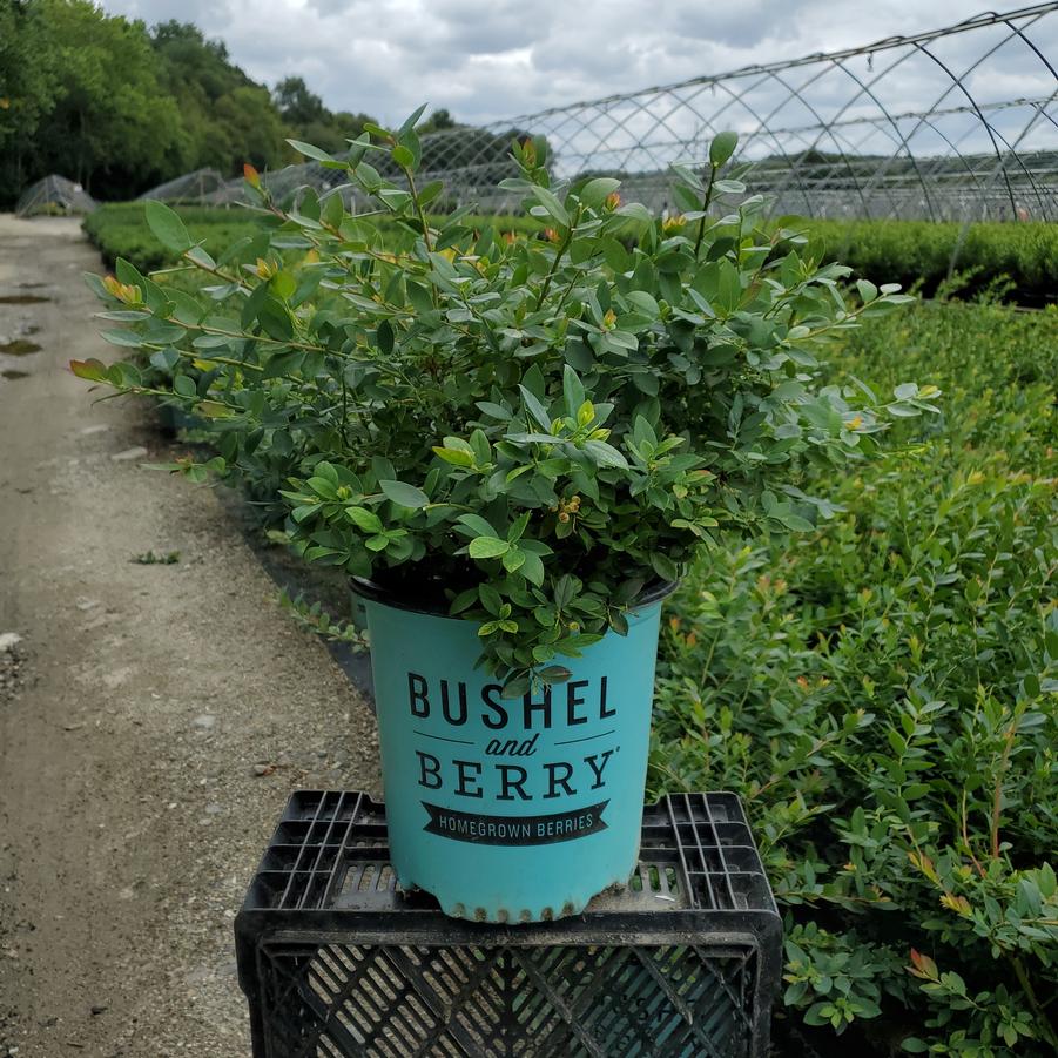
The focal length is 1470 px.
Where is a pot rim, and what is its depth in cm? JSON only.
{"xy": [437, 612], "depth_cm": 114.6}
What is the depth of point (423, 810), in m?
1.213
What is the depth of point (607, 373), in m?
1.141
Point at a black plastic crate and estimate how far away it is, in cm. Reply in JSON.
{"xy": [507, 974], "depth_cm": 123.1}
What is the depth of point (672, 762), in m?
1.576
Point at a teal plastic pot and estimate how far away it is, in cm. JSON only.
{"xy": [509, 765], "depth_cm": 117.3}
